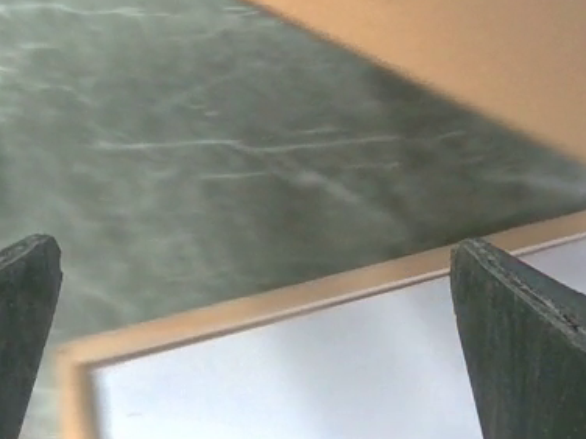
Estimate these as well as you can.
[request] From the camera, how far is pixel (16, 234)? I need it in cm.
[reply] roughly 48.8 cm
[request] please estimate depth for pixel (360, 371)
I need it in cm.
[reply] roughly 43.9 cm
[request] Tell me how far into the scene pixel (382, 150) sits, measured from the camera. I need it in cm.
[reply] roughly 50.3 cm
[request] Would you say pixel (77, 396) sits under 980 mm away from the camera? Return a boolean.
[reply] true
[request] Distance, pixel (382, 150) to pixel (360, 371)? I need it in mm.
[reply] roughly 163 mm
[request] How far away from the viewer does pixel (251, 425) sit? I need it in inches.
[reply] roughly 16.9 in
